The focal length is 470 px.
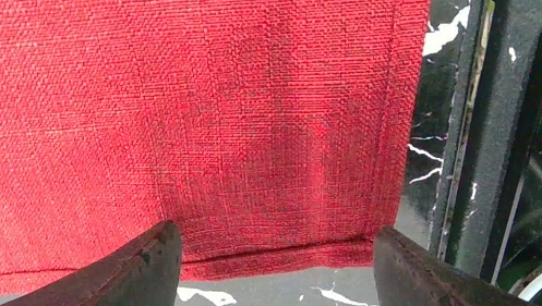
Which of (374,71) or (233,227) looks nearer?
(374,71)

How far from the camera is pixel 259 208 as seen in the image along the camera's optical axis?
0.493 ft

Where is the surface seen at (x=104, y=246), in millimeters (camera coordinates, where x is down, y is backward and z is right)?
(32, -161, -57)

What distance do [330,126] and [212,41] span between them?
0.132 feet

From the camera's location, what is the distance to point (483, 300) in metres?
0.082

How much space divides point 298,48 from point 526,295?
0.354 feet

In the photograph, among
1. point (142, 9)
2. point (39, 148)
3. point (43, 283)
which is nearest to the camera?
point (142, 9)

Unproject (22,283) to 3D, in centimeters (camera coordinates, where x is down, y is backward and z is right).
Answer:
(4.7, -16.8, -8.9)

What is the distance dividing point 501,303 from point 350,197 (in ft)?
0.231

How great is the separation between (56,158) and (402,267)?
0.343 ft

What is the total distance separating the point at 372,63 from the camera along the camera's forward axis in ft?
0.411

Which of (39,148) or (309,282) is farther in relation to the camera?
(309,282)

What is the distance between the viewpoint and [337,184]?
14.5cm

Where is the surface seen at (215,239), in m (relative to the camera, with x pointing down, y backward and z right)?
(0.029, -0.159, -0.019)

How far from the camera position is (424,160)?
14.4 cm

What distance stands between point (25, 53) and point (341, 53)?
0.274ft

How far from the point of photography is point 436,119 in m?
0.137

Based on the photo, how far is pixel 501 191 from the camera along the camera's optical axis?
0.154 m

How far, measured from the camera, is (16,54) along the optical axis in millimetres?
127

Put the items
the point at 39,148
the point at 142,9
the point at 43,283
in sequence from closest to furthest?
the point at 142,9, the point at 39,148, the point at 43,283

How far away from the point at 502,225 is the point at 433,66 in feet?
0.219

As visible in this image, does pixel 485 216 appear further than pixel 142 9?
Yes

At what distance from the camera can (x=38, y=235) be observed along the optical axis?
0.159 metres
